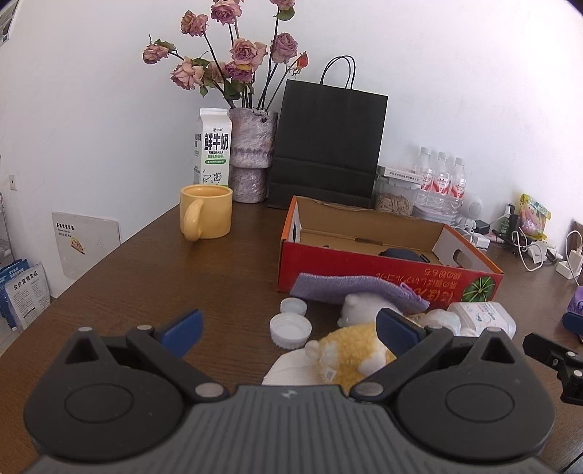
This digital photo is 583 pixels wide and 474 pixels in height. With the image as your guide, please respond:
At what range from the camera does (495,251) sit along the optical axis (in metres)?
0.63

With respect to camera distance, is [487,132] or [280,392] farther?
[487,132]

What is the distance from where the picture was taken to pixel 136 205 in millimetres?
818

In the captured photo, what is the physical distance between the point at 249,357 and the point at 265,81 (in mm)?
681

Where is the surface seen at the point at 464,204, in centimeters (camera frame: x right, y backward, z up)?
(53.2, -70.0, 12.0)

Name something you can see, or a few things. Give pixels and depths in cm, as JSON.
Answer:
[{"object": "white plush", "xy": [361, 307], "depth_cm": 25.4}, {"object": "wooden table", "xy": [145, 276], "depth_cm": 32.5}, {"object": "purple cloth", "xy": [349, 288], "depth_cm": 25.9}, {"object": "yellow mug", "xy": [206, 211], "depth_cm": 43.2}, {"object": "yellow plush toy", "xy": [353, 346], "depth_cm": 18.2}]

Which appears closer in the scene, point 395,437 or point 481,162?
point 395,437

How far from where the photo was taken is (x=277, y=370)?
204 mm

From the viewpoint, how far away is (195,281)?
334 millimetres

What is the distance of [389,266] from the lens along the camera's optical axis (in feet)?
1.01

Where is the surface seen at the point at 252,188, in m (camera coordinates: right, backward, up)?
(-0.094, -0.675, 0.140)

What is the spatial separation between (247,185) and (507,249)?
0.81 m

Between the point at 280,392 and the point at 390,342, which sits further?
the point at 390,342

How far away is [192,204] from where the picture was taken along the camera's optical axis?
404 millimetres

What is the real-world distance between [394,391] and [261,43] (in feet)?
2.03

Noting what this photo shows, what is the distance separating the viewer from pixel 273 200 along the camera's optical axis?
678 millimetres

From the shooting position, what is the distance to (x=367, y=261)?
1.006ft

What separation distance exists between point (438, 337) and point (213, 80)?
0.65 meters
